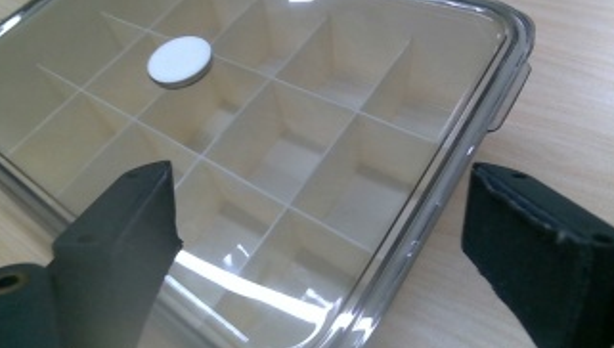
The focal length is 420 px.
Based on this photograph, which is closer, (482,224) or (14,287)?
(14,287)

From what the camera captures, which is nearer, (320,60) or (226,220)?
(226,220)

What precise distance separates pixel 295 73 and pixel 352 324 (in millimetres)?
168

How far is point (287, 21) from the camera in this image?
28.4 cm

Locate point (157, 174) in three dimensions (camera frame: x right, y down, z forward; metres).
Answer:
(-0.032, 0.000, 0.086)

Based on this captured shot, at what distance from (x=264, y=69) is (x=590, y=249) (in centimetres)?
26.6

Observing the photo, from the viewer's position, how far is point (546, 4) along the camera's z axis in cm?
30.7

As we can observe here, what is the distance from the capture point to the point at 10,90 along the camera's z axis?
0.875 ft

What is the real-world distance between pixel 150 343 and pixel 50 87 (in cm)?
20.2

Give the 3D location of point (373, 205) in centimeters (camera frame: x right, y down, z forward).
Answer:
(3.7, 1.8, 23.6)

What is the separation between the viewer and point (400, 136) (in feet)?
0.69

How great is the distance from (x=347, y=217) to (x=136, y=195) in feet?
0.55

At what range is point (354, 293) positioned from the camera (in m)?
0.13

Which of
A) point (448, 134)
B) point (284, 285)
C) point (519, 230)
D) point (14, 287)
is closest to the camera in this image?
point (14, 287)

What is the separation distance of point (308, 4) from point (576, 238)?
0.765ft

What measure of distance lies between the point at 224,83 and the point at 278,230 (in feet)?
0.41

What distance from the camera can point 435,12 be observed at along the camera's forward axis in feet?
0.72

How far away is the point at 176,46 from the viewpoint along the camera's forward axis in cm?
21.5

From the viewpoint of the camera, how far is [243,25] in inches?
10.96

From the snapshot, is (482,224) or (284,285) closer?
(482,224)

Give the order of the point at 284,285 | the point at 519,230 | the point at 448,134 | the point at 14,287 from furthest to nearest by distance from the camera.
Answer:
1. the point at 284,285
2. the point at 448,134
3. the point at 519,230
4. the point at 14,287

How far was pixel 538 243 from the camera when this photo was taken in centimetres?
7.5

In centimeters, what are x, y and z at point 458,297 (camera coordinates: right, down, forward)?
(7.3, 6.0, 20.7)
